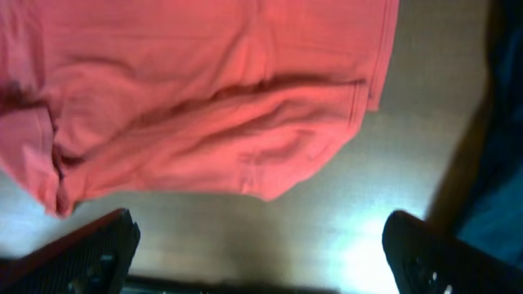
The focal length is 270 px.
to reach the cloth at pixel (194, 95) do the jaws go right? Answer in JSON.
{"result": false}
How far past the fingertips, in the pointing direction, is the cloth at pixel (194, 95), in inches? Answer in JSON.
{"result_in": 12.1}
